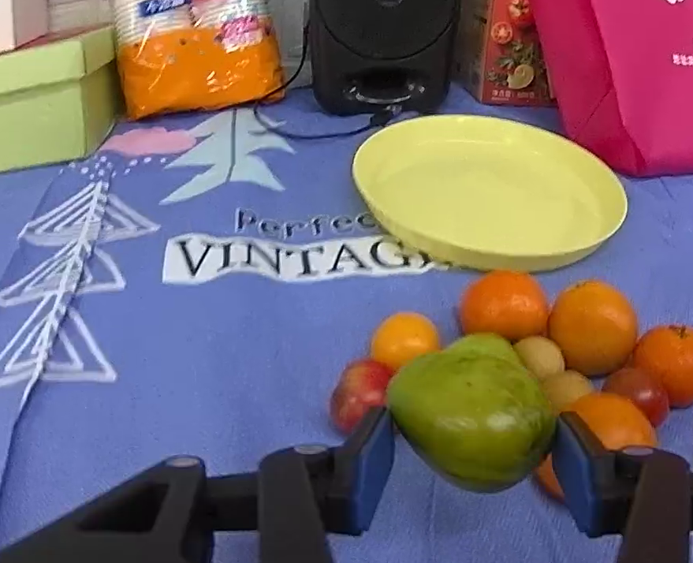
more distant: the spot at pixel 143,518 or the spot at pixel 497,240: spot at pixel 497,240
the spot at pixel 281,337 distance from viewpoint (mm): 278
range to the spot at pixel 411,60 (mm): 471
the spot at pixel 359,253 z-depth (mm): 339
depth reading for the spot at pixel 86,180 (mm): 400
viewer distance to the spot at pixel 200,227 (mm): 349
the spot at pixel 497,240 to the spot at pixel 86,180 dist (mm): 294
